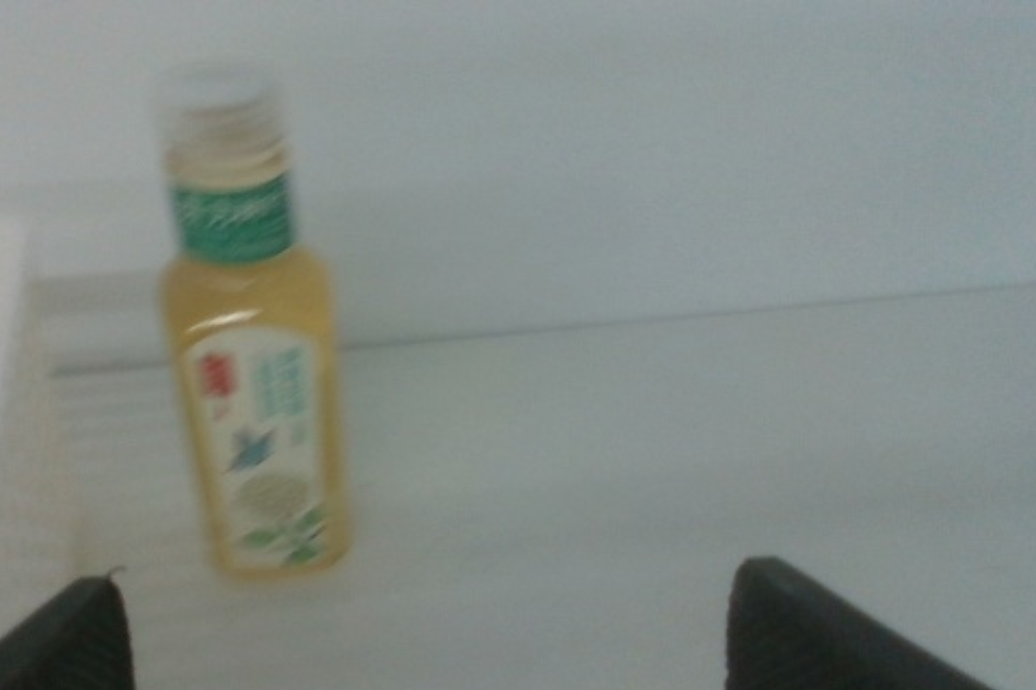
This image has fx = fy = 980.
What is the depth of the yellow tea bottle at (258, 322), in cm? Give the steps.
Physical size ≈ 5.6 cm
Edges: (168, 338), (335, 310)
Apparent size = sqrt((335 - 168)^2 + (338 - 310)^2) = 169 px
Distance = focal length * physical size / apparent size = 980 * 5.6 / 169 = 32.5 cm
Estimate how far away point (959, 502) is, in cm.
44.0
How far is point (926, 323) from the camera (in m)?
0.555
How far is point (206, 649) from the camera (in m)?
0.380
